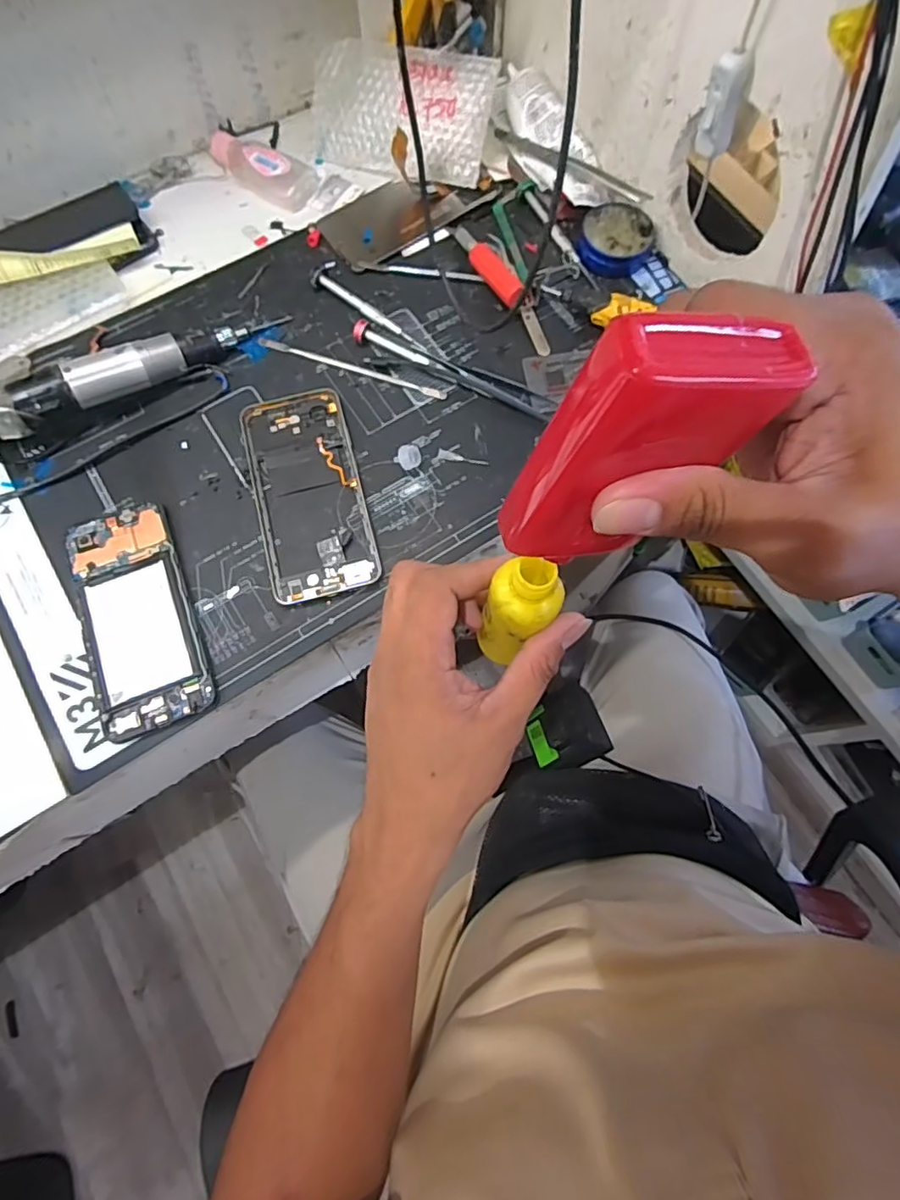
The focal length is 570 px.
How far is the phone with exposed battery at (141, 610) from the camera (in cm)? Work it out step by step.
Edge pixels: (109, 512), (163, 729)
Physical size parallel to the image plane: about 15.5 cm
Size in pixels = sqrt((163 - 109)^2 + (729 - 512)^2) = 224 px
Depth = focal length * physical size / size in pixels = 570 * 15.5 / 224 = 39.4 cm
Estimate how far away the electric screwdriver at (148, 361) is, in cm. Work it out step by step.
Edge pixels: (10, 404), (290, 320)
Physical size parallel to the image plane: about 22.5 cm
Size in pixels = sqrt((290 - 10)^2 + (404 - 320)^2) = 292 px
Depth = focal length * physical size / size in pixels = 570 * 22.5 / 292 = 43.9 cm
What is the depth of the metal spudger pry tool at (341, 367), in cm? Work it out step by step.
Edge pixels: (259, 342), (447, 397)
Physical size parallel to the image plane: about 15.9 cm
Size in pixels = sqrt((447 - 259)^2 + (397 - 342)^2) = 196 px
Depth = focal length * physical size / size in pixels = 570 * 15.9 / 196 = 46.2 cm
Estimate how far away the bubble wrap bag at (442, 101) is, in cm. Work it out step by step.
Edge pixels: (313, 93), (490, 124)
Physical size parallel to the image plane: about 15.8 cm
Size in pixels = sqrt((490 - 313)^2 + (124 - 93)^2) = 180 px
Depth = focal length * physical size / size in pixels = 570 * 15.8 / 180 = 50.0 cm
